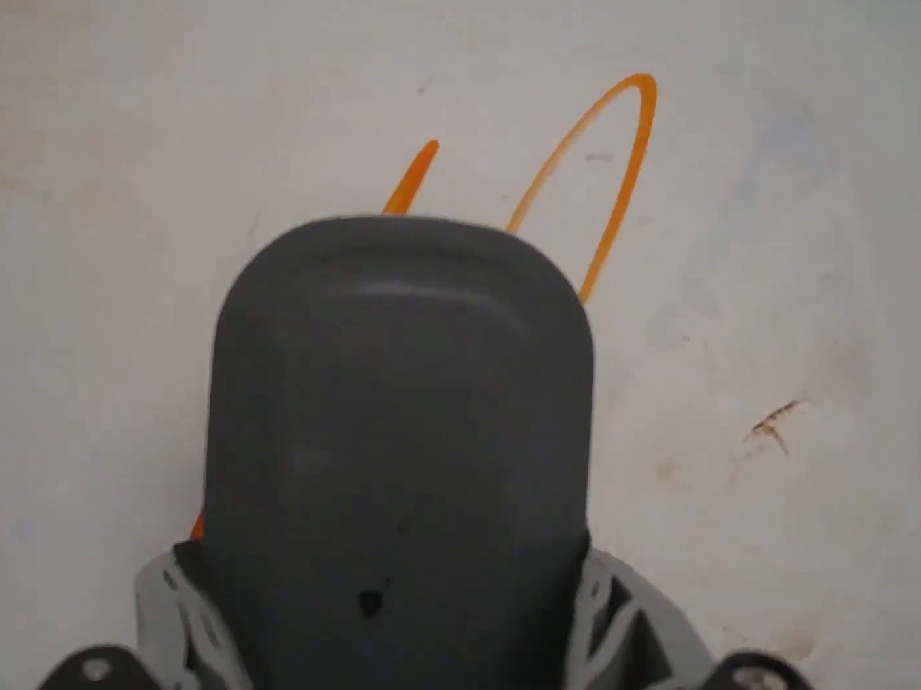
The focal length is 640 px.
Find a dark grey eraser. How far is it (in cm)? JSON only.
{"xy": [395, 420], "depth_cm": 8.9}
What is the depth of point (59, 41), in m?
0.121
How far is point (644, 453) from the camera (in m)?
0.133
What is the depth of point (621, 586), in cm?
10.0
